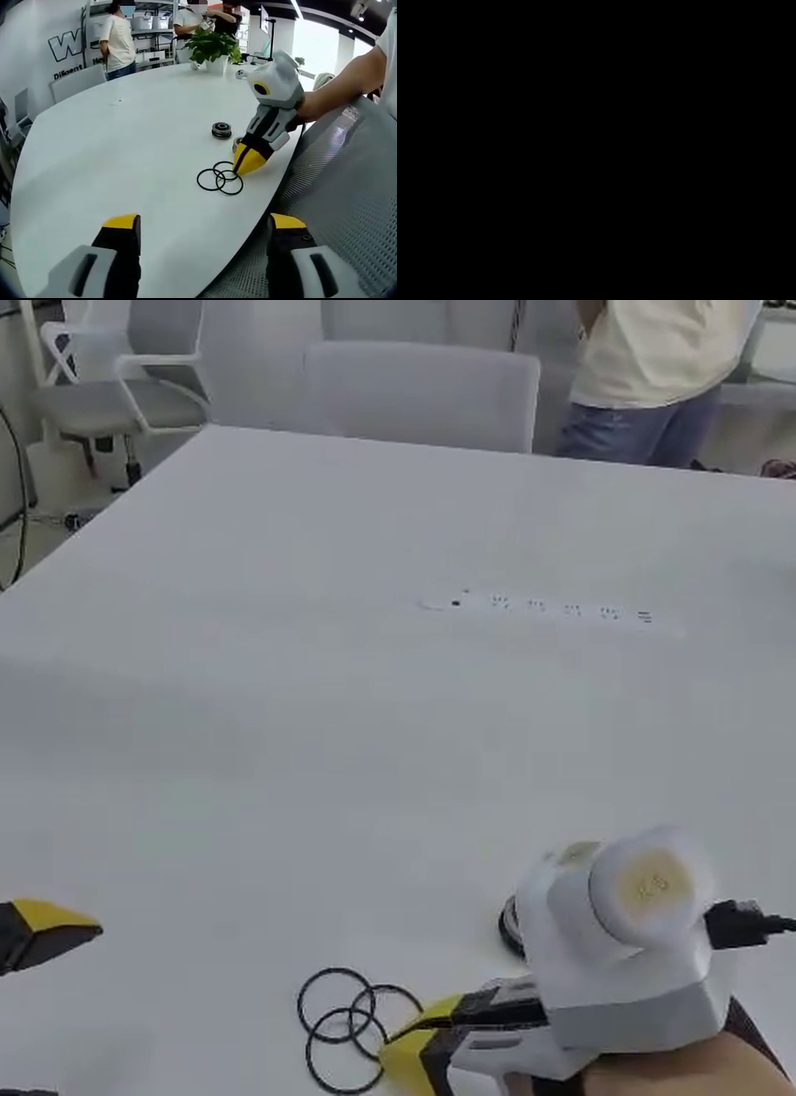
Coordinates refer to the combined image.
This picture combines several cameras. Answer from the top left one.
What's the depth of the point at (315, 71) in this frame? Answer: 140.2 in
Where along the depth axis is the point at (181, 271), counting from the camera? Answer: 5.1 in
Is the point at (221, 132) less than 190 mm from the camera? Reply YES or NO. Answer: NO
